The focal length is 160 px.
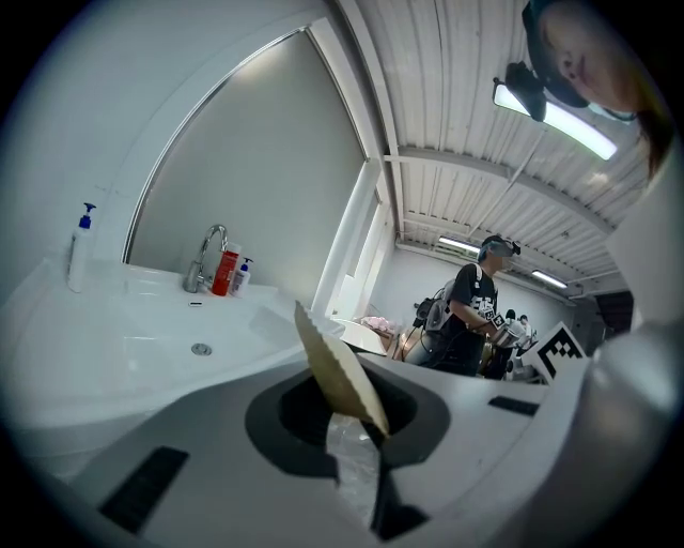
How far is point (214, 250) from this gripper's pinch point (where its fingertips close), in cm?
84.3

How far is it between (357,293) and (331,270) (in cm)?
117.8

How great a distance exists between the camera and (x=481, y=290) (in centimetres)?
80.1

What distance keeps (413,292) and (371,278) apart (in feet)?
5.33

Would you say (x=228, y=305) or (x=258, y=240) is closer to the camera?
(x=228, y=305)

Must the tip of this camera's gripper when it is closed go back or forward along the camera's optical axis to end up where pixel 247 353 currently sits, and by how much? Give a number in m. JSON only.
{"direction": "forward", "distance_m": 0.375}

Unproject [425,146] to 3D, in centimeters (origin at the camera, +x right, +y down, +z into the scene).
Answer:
(105.1, -162.2, 158.7)

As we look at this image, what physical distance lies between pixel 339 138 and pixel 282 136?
708 mm

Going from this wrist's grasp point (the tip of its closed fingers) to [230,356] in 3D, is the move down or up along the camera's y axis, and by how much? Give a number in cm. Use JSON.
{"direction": "down", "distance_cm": 21.6}

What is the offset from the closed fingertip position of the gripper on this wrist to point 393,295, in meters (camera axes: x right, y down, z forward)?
(1.404, 0.542, 4.202)

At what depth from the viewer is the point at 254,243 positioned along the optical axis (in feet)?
2.84

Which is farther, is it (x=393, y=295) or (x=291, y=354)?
(x=393, y=295)

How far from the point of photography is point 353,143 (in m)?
1.45

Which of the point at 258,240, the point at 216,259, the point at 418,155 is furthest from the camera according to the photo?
the point at 418,155

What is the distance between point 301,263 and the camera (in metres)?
1.34

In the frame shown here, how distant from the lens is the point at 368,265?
2.77 m

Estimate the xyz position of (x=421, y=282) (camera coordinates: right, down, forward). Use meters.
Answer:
(2.177, 0.211, 4.185)

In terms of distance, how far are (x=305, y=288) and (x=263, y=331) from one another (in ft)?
2.83

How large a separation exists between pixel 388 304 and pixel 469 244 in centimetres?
250.7

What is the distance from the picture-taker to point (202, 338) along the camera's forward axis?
41.5 cm

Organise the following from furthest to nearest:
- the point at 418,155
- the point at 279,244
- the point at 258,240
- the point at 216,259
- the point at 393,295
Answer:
the point at 393,295, the point at 418,155, the point at 279,244, the point at 258,240, the point at 216,259

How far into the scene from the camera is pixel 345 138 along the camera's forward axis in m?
1.30

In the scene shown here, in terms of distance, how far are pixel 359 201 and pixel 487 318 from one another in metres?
1.63

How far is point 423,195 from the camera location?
8.530 ft

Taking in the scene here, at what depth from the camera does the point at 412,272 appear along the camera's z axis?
427.8 centimetres

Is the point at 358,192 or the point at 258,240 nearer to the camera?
the point at 258,240

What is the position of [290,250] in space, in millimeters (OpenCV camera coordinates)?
(-391, -175, 1165)
